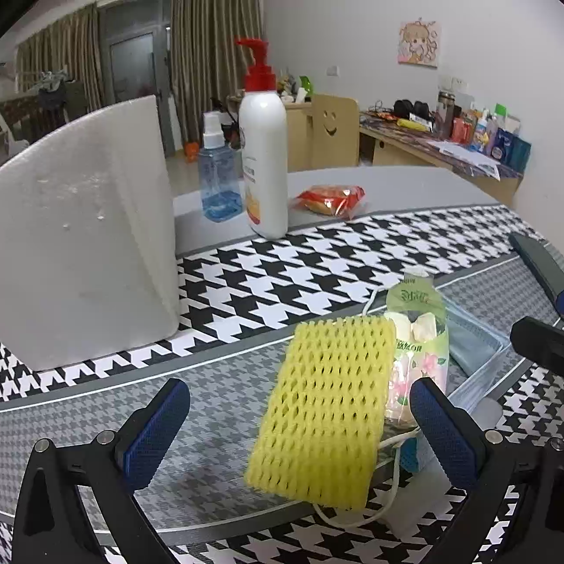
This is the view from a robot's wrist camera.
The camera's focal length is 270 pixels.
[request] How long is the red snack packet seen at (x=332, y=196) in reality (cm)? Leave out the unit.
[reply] 7.4
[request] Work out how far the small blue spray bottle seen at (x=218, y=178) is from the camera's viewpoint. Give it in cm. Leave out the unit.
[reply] 25.7
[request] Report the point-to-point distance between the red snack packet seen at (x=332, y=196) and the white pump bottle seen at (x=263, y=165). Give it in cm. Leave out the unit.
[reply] 10.6
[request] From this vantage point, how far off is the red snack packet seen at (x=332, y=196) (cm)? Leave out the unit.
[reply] 28.7
